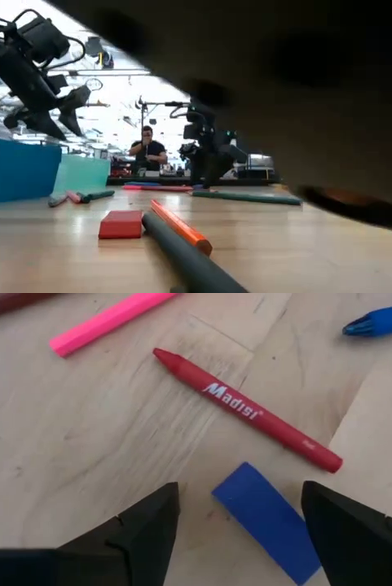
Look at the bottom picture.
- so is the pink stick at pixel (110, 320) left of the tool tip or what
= Yes.
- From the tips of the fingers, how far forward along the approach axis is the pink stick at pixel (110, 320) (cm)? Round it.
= 2
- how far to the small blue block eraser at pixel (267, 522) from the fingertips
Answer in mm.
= 15
